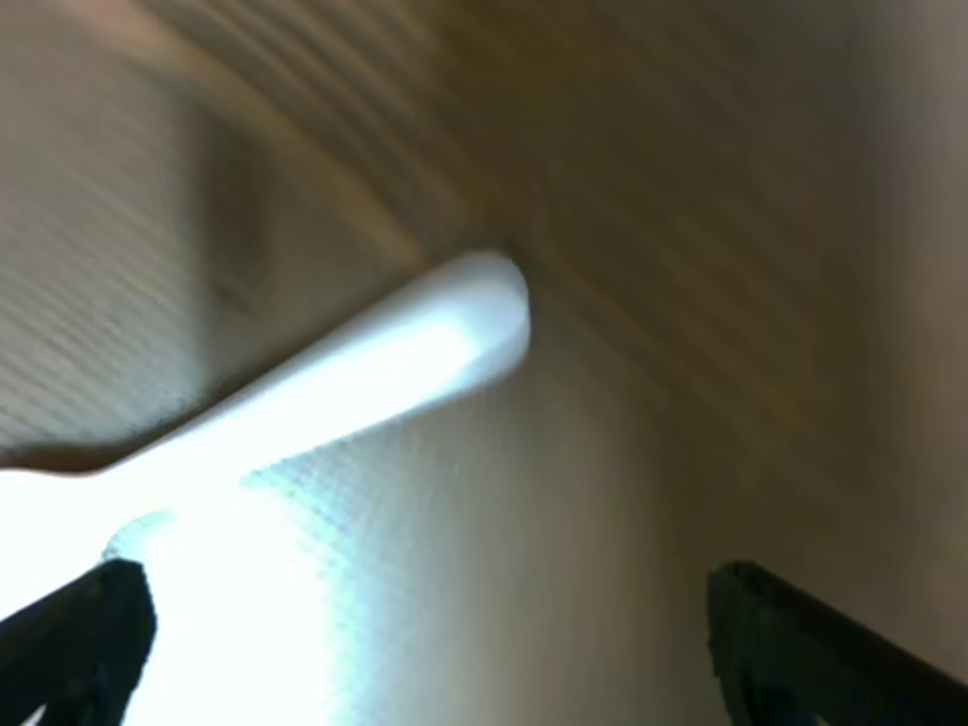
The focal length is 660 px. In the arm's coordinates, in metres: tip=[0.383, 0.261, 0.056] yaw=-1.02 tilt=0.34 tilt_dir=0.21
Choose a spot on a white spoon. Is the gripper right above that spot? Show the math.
White spoon: at (9, 531)
Where the gripper would land: (384, 465)
Gap right in the picture ≈ -0.087 m
Gap up in the picture ≈ -0.014 m
Picture right, in the arm's axes = (cos(yaw), sin(yaw)) = (cos(-1.02), sin(-1.02)) = (0.523, -0.852)
Picture up, in the arm's axes = (-sin(yaw), cos(yaw)) = (0.852, 0.523)
Move = gap right × picture right + gap up × picture up = -0.087 × (0.523, -0.852) + (-0.014) × (0.852, 0.523) = (-0.057, 0.067) m
Goal = tip + move = (0.383, 0.261) + (-0.057, 0.067) = (0.326, 0.328) m
Distance to move = √((-0.057)² + 0.067²) = 0.088 m
Lined up (within 0.02 m)? 0.088 ≥ 0.02, so no
